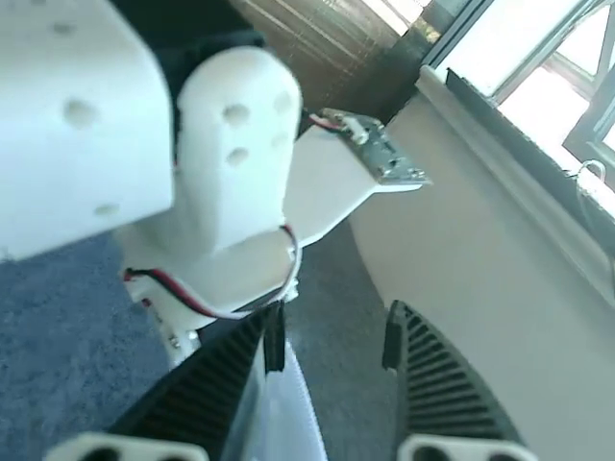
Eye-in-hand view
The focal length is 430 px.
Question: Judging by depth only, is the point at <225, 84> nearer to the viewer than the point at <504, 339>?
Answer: Yes.

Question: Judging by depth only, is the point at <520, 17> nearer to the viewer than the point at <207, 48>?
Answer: No.

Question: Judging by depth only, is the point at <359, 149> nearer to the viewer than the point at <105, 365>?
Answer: Yes.

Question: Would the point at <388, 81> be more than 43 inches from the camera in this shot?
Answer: No.

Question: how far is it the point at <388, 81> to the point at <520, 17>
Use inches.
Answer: Roughly 8.6 inches.

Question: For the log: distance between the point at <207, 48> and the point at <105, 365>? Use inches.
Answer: Roughly 12.6 inches.

